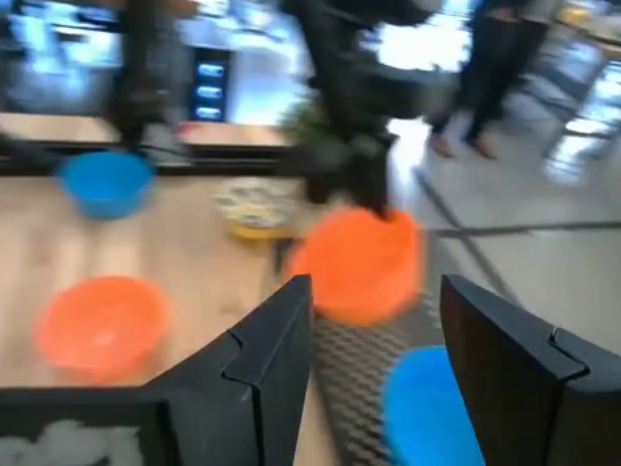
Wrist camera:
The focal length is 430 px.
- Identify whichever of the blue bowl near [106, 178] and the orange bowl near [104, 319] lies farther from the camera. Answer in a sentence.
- Of the pair the blue bowl near [106, 178] and the orange bowl near [104, 319], the one farther out is the blue bowl.
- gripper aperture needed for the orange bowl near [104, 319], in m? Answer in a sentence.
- The span of the orange bowl near [104, 319] from edge to edge is 0.115 m.
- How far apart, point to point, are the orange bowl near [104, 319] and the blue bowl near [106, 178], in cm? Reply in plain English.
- Straight-line distance, the orange bowl near [104, 319] to the blue bowl near [106, 178]: 26.3 cm.
